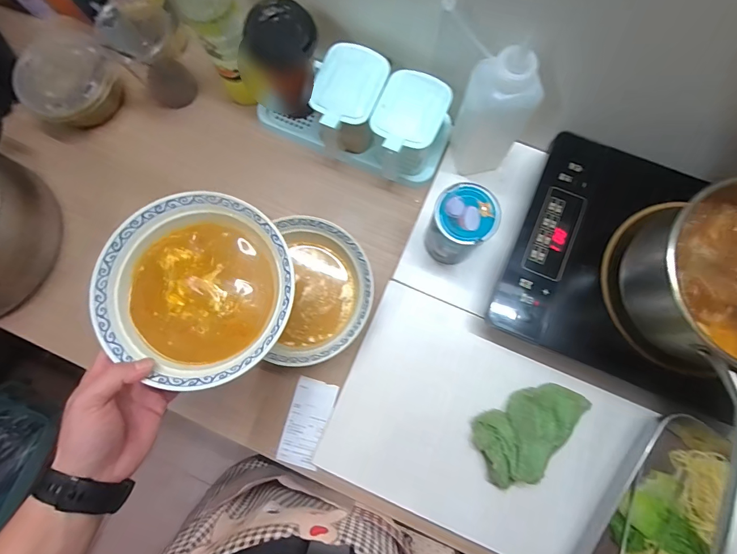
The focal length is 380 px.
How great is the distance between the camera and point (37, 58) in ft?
1.78

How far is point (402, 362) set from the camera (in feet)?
1.70

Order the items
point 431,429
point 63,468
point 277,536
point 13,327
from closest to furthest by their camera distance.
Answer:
point 63,468
point 277,536
point 431,429
point 13,327

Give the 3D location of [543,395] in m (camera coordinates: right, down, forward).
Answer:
(0.225, 0.153, 0.484)

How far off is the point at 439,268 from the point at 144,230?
0.36m

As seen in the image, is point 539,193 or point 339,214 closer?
point 539,193

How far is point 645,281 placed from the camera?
16.93 inches

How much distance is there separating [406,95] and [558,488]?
527 millimetres

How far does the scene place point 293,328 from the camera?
1.614 ft

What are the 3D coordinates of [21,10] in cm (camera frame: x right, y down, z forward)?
(-59.4, -45.5, 64.3)

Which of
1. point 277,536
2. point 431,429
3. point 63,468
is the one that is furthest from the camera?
point 431,429

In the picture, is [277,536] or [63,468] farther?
[277,536]

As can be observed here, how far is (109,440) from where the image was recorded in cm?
31.0

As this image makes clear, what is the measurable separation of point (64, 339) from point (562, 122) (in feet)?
2.73

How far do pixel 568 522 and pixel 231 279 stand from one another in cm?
49.0

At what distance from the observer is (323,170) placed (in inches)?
23.27

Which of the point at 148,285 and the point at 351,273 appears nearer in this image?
the point at 148,285

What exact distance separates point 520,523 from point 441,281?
1.029ft

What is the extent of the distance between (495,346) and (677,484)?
10.65 inches

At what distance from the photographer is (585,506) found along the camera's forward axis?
462mm

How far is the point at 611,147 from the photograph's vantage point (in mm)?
493

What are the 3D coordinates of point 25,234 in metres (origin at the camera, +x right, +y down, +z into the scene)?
(-0.451, -0.056, 0.495)

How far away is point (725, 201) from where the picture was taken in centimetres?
41.8
